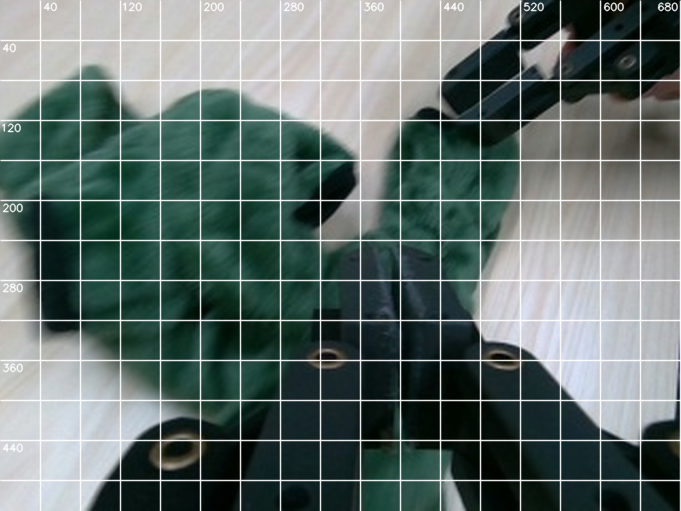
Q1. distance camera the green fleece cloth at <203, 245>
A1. roughly 6.5 inches

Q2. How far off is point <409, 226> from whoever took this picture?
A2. roughly 8.4 inches

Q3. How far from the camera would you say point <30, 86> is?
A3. roughly 10.8 inches

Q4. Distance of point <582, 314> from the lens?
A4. roughly 8.9 inches

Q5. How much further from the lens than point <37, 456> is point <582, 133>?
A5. roughly 4.2 inches

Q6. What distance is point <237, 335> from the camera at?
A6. roughly 7.0 inches

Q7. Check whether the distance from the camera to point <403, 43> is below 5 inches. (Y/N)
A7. N

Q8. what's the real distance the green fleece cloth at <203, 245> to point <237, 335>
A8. roughly 1.5 inches

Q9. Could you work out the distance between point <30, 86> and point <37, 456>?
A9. roughly 8.4 inches

